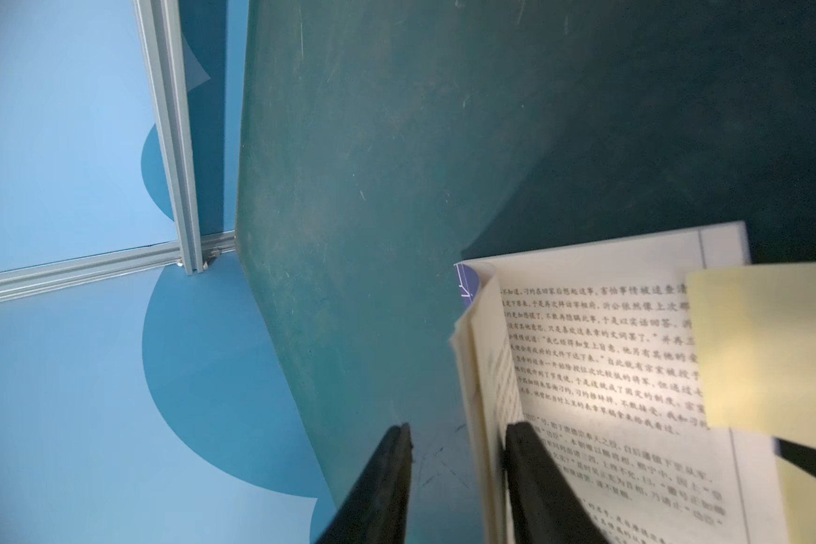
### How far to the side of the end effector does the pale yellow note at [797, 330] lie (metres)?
0.104 metres to the right

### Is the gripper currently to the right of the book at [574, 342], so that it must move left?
No

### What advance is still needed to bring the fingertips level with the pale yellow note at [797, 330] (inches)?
0.6 inches

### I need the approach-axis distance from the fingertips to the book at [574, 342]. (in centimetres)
5.9 centimetres

